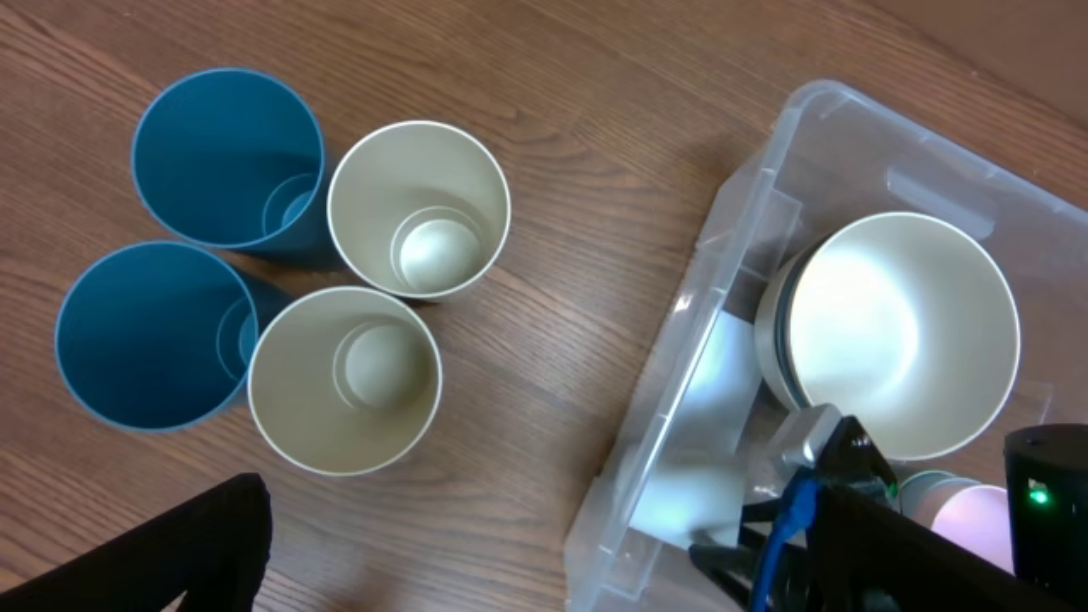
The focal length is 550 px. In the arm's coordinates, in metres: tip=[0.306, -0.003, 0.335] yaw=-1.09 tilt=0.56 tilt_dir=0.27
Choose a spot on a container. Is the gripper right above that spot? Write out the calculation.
Container: pixel (847, 164)
Spot straight below the gripper: (485, 388)
Offset right in the image ≈ 0.254 m
Offset up in the image ≈ 0.167 m
Image right, in the arm's axes = (cos(yaw), sin(yaw)) = (cos(-1.09), sin(-1.09)) = (0.462, -0.887)
Image up, in the arm's axes = (-sin(yaw), cos(yaw)) = (0.887, 0.462)
Move = offset right · image right + offset up · image up = 0.254 · (0.462, -0.887) + 0.167 · (0.887, 0.462) = (0.265, -0.148) m
Target = tip + move = (0.306, -0.003) + (0.265, -0.148) = (0.571, -0.151) m
Length of the move = √(0.265² + (-0.148)²) = 0.304 m
Lined up (within 0.02 m)? 0.304 ≥ 0.02, so no
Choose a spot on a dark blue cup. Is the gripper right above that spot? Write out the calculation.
Dark blue cup: pixel (228, 143)
Spot straight below the gripper: (485, 388)
Offset right in the image ≈ -0.158 m
Offset up in the image ≈ 0.148 m
Image right, in the arm's axes = (cos(yaw), sin(yaw)) = (cos(-1.09), sin(-1.09)) = (0.462, -0.887)
Image up, in the arm's axes = (-sin(yaw), cos(yaw)) = (0.887, 0.462)
Move = offset right · image right + offset up · image up = -0.158 · (0.462, -0.887) + 0.148 · (0.887, 0.462) = (0.058, 0.209) m
Target = tip + move = (0.306, -0.003) + (0.058, 0.209) = (0.364, 0.206) m
Length of the move = √(0.058² + 0.209²) = 0.217 m
Lined up (within 0.02 m)? 0.217 ≥ 0.02, so no
